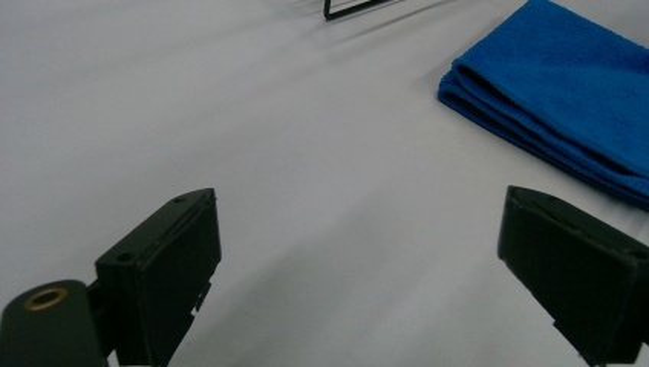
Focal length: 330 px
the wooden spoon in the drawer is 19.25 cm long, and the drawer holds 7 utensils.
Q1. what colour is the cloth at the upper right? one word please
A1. blue

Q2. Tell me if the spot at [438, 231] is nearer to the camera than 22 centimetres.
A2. Yes.

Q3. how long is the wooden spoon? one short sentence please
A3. the wooden spoon is 19.25 cm long.

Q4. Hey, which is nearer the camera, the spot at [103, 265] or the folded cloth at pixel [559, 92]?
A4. The spot at [103, 265].

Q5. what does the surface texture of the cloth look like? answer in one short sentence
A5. it looks soft and slightly fuzzy, like a towel.

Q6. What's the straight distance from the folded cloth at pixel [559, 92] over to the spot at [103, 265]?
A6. 26.0 centimetres.

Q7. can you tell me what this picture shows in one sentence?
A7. a folded blue cloth lies on a white surface, with two dark gripper fingers in the foreground and part of a thin black frame at the top edge.

